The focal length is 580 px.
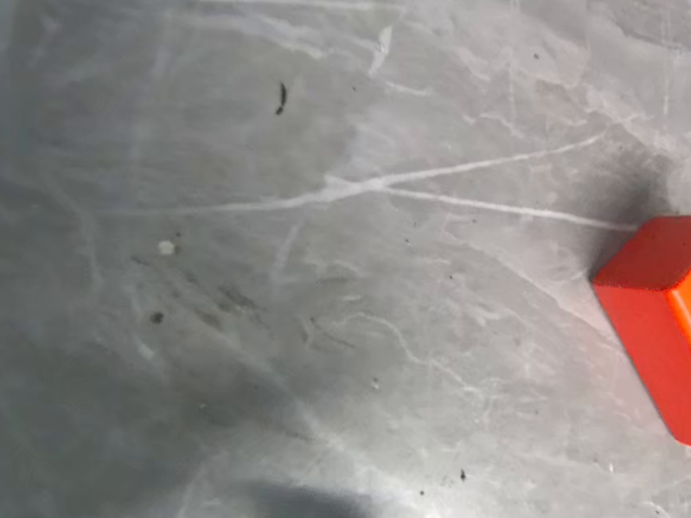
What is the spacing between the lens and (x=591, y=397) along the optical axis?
0.152 metres

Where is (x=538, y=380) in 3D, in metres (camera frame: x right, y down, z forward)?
(0.052, 0.031, 0.147)

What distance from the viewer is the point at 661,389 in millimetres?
151

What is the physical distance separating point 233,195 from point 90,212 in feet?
0.082

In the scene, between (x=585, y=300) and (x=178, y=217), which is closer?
(x=178, y=217)

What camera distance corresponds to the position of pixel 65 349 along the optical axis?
11.8 cm

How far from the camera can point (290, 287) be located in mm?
129

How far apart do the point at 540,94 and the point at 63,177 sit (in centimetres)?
10.7

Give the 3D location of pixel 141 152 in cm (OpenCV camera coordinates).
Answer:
(-3.7, -1.8, 12.1)

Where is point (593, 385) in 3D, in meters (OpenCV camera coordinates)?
(0.070, 0.034, 0.153)

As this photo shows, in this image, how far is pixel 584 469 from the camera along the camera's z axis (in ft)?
0.499

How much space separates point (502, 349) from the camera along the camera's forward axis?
144 mm

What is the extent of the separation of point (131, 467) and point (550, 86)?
12.6 centimetres

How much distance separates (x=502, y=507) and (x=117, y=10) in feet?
0.440

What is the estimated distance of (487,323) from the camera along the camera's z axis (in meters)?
0.143

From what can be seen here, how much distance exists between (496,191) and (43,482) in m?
0.110

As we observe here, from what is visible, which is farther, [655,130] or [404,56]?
[655,130]

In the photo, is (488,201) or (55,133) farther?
(488,201)

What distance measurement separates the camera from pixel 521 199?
5.70 inches

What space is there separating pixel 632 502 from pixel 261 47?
5.99 inches

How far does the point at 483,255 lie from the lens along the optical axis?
0.142 m
